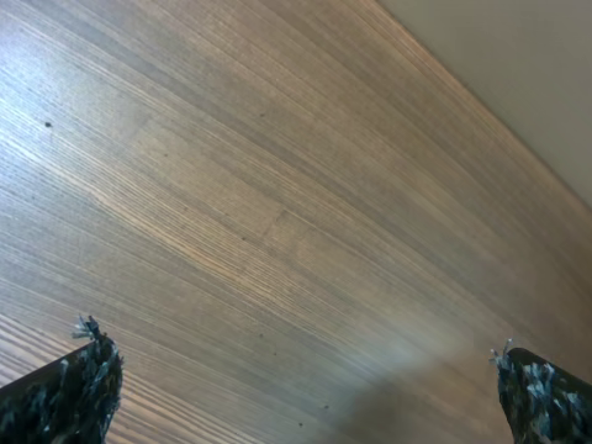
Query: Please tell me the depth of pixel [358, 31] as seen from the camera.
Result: Looking through the camera, pixel [358, 31] is about 48.1cm away.
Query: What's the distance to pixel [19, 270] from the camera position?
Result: From the viewpoint of this photo, pixel [19, 270] is 36.8cm away.
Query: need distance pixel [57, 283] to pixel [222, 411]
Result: The vector from pixel [57, 283] to pixel [222, 411] has a length of 20.6cm.
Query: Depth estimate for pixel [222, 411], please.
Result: Pixel [222, 411] is at a depth of 42.2cm.
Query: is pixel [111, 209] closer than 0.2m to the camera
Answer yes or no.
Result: no
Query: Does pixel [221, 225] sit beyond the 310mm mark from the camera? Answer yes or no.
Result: yes
